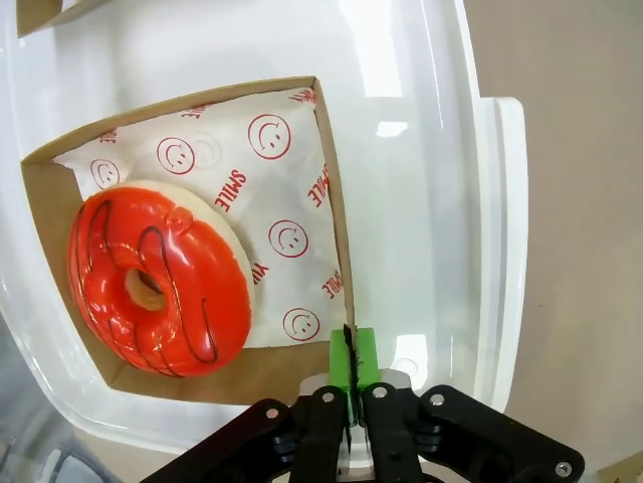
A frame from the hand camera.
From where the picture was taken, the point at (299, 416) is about 10 cm away.
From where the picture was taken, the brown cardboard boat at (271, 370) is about 17 cm away.
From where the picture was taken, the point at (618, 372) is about 17 cm away.
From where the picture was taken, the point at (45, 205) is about 13 cm away.
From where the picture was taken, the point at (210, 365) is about 14 cm away.
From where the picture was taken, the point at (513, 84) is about 13 cm away.
